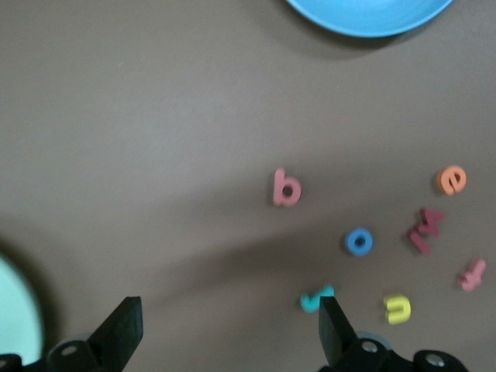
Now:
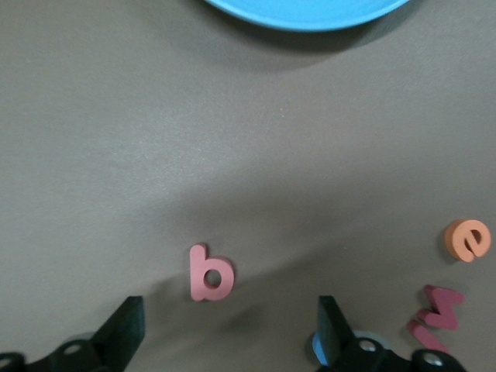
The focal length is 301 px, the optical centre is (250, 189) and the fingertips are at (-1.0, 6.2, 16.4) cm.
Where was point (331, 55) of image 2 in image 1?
[372, 51]
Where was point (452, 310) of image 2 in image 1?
[436, 224]
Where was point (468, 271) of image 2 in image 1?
[449, 201]
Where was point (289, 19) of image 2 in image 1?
[348, 26]
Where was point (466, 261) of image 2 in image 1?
[449, 194]
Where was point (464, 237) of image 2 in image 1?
[449, 178]
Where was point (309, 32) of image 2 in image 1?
[361, 37]
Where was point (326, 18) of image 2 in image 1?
[374, 26]
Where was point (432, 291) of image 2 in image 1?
[425, 211]
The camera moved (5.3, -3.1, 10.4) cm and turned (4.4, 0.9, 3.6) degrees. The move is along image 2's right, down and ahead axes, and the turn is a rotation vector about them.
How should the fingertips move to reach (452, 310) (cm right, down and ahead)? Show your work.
Same point in image 1: (436, 224)
Lens distortion: small
Without the rotation = (436, 224) rotated by (-4.4, -0.9, -3.6) degrees = (434, 236)
Disparity in y = 236 - 310 = -74 px
Pixels from centre = 236 - 189 = 47 px
Depth = (focal length * move down - pixels from centre * move ahead) / disparity = (301 * (-3.1) - 47 * 10.4) / (-74) = (-933.1 - 488.8) / (-74) = -1421.9 / (-74) = 19.2 cm
Right of the camera = (x - centre x) * depth / focal length = (452 - 250) * 19.2 / 301 = 12.9 cm
Down from the camera = (y - centre y) * depth / focal length = (310 - 189) * 19.2 / 301 = 7.7 cm
Offset = (right, down, depth) - fingertips = (12.9, 7.7, 19.2) - (-1.0, 6.2, 16.4) = (13.9, 1.5, 2.8) cm
Between the fingers? no
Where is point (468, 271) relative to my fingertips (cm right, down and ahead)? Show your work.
Same point in image 1: (449, 201)
Lens distortion: small
Without the rotation = (449, 201) rotated by (-4.4, -0.9, -3.6) degrees = (444, 212)
Disparity in y = 212 - 271 = -59 px
Pixels from centre = 212 - 189 = 23 px
Depth = (focal length * move down - pixels from centre * move ahead) / disparity = (301 * (-3.1) - 23 * 10.4) / (-59) = (-933.1 - 239.2) / (-59) = -1172.3 / (-59) = 19.9 cm
Right of the camera ~ 14.6 cm
Down from the camera ~ 5.5 cm
Offset = (right, down, depth) - fingertips = (14.6, 5.5, 19.9) - (-1.0, 6.2, 16.4) = (15.6, -0.7, 3.5) cm
Between the fingers? no
